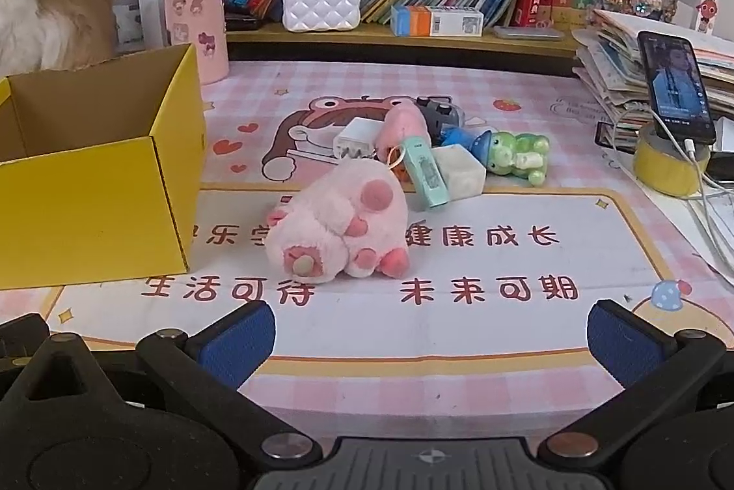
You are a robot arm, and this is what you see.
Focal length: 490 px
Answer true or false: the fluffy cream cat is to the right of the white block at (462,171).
False.
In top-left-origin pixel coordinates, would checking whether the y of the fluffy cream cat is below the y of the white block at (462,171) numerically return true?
Yes.
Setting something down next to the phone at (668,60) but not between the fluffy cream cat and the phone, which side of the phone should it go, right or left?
Right.
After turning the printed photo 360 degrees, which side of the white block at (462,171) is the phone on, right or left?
Right.
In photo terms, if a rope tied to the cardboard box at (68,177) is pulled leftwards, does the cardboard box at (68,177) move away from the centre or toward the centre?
Away from the centre.
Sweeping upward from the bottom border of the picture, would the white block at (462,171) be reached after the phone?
No.
